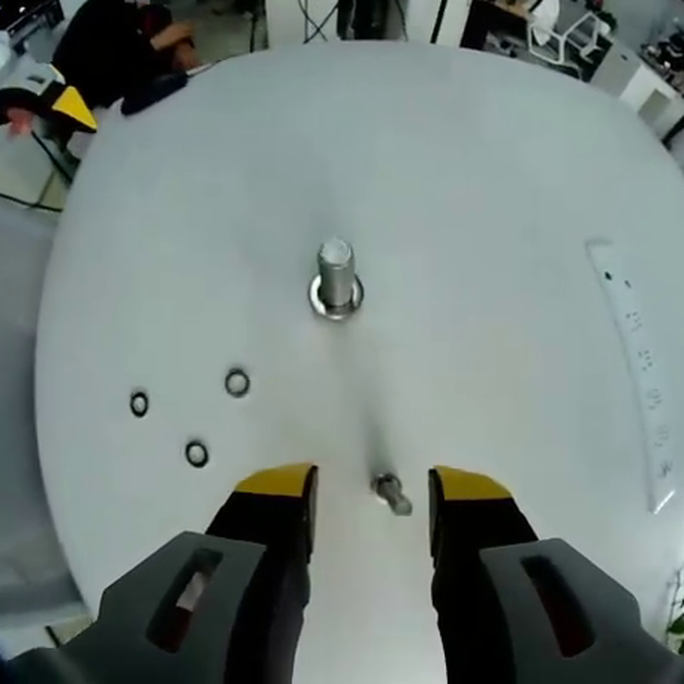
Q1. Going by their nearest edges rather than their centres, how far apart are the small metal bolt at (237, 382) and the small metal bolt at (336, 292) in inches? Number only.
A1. 2.5

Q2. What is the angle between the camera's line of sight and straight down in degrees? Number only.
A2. 15

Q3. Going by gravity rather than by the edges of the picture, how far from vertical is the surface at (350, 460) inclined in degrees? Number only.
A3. 90

